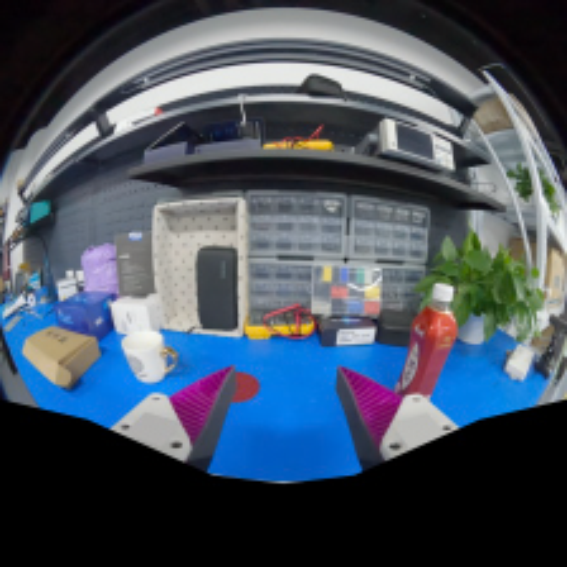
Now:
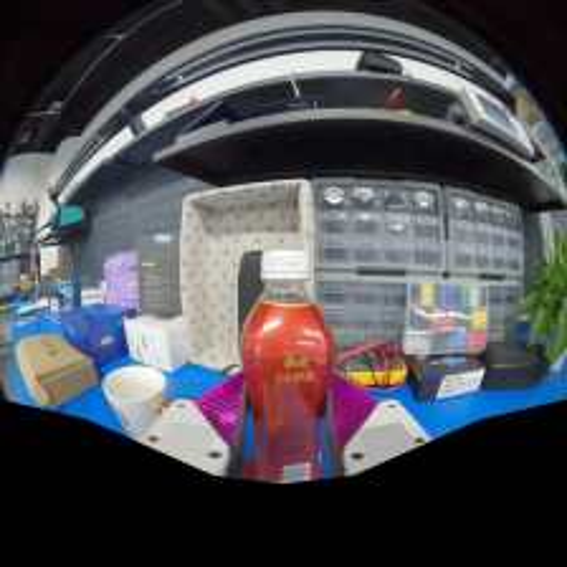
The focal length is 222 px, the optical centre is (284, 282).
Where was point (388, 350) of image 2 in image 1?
[301, 311]
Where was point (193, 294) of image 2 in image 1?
[163, 278]
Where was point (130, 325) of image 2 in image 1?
[115, 306]
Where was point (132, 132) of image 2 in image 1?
[98, 129]
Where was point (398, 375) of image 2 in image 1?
[307, 328]
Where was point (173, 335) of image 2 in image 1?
[151, 309]
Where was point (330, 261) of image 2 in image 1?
[258, 250]
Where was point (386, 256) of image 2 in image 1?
[298, 247]
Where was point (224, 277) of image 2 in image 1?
[183, 263]
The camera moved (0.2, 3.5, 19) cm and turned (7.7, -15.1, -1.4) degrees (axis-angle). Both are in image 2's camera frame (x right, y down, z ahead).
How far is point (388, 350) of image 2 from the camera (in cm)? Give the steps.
Same point in image 1: (301, 311)
Lens distortion: too large to triangulate
Depth by eye ≈ 37.4 cm
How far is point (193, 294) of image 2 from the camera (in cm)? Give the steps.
Same point in image 1: (163, 278)
Lens distortion: too large to triangulate
Depth by eye ≈ 43.4 cm
